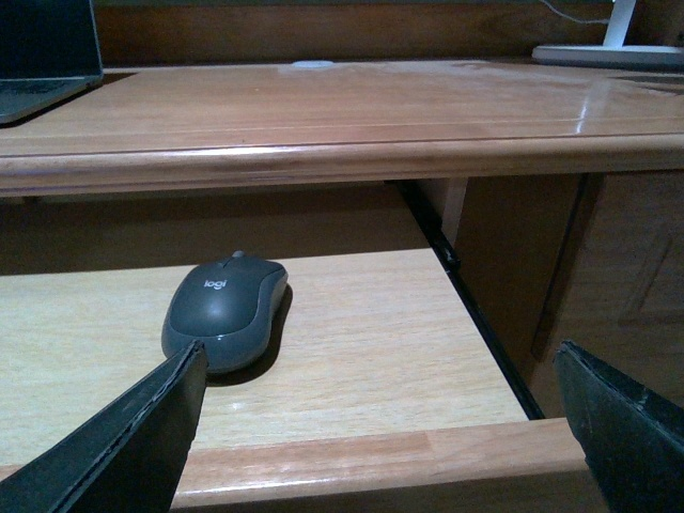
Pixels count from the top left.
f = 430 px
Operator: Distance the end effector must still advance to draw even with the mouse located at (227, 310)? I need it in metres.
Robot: 0.088 m.
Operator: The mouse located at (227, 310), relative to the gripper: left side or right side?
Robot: Left.
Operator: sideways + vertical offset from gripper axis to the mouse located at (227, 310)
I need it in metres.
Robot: 0.063 m to the left, 0.052 m down.
